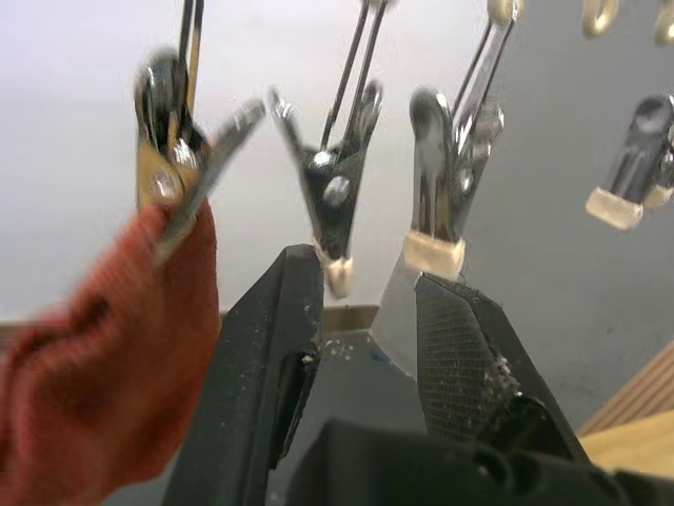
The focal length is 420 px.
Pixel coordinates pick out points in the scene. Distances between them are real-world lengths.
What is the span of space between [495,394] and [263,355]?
0.038m

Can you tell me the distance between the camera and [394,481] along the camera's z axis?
4.4cm

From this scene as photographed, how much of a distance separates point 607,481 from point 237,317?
5.7 centimetres

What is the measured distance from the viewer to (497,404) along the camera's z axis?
66 mm

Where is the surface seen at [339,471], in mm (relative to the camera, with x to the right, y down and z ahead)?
(1, 23, 44)

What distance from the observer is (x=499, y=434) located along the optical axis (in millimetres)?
64

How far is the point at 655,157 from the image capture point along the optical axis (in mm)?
202

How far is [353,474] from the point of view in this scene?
44 millimetres

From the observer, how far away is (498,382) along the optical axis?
67mm

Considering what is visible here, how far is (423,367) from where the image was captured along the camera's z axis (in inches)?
3.36

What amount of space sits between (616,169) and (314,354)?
0.226m

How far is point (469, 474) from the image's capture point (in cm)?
4.8

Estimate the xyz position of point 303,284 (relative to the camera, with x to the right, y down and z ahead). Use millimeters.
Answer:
(-6, 6, 81)

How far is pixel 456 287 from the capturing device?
0.094 m

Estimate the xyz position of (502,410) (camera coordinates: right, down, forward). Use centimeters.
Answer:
(2.7, 2.5, 6.5)

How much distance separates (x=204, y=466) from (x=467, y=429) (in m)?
0.042
